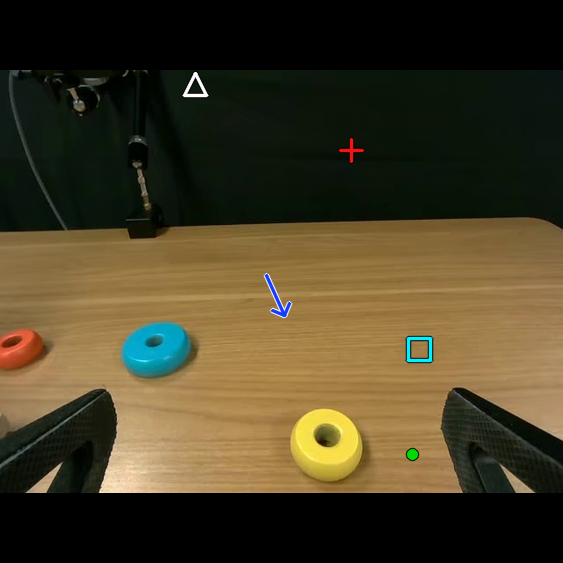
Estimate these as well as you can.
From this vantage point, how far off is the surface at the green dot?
About 9.5 in.

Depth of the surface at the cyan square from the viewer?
About 13.0 in.

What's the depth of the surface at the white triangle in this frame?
About 23.9 in.

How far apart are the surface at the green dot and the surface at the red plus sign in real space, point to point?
About 21.5 in.

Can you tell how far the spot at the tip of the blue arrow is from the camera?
About 15.1 in.

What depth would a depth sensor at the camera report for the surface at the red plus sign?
About 25.2 in.

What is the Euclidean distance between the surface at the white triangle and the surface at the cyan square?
About 22.7 in.

